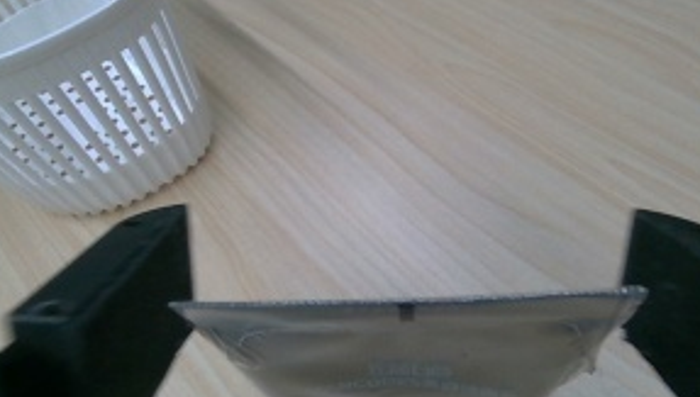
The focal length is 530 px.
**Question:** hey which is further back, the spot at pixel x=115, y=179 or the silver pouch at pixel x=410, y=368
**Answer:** spot at pixel x=115, y=179

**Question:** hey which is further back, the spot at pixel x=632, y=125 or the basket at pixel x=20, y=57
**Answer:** spot at pixel x=632, y=125

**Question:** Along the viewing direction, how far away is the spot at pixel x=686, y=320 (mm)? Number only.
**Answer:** 79

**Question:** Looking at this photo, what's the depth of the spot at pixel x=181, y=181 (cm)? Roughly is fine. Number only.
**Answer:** 27

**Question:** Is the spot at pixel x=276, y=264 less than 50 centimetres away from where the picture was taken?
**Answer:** Yes

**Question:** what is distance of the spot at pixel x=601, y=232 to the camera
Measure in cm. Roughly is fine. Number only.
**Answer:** 23

